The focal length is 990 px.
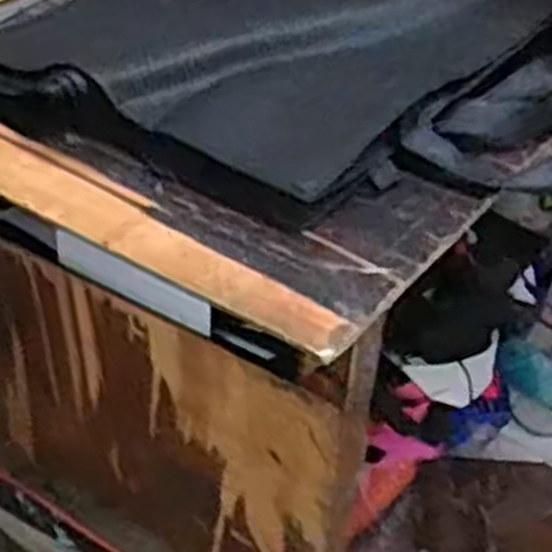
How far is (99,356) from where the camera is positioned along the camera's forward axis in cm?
102.6

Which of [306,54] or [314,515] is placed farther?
[314,515]

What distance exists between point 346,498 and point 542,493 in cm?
49.7

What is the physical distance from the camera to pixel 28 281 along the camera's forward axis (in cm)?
103.1

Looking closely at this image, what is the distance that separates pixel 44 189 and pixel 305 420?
349 millimetres

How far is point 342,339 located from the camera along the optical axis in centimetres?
52.7

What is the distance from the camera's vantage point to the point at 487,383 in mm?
1076

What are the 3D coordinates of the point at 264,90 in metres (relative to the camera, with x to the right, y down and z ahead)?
(-0.009, -0.125, 0.671)

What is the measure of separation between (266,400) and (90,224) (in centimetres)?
33.4

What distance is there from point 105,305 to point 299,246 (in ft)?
1.397

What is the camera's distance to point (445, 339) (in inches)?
41.04

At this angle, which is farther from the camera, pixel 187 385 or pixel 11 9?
pixel 187 385

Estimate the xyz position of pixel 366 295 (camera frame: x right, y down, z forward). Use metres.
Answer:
(0.049, 0.011, 0.554)

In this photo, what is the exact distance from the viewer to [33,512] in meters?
1.283

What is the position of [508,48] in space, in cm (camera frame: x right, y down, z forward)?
(16.5, -16.2, 72.4)

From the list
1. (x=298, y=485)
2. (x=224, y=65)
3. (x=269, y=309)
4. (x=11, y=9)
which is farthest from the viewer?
(x=298, y=485)

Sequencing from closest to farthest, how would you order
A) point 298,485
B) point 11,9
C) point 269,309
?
1. point 269,309
2. point 11,9
3. point 298,485

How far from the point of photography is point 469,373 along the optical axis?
1069 millimetres

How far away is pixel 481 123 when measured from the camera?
2.228 feet

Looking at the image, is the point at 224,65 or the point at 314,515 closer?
the point at 224,65

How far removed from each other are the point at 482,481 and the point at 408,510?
105 millimetres

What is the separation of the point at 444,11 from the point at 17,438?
76.5 cm

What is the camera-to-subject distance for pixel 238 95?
66.4 centimetres
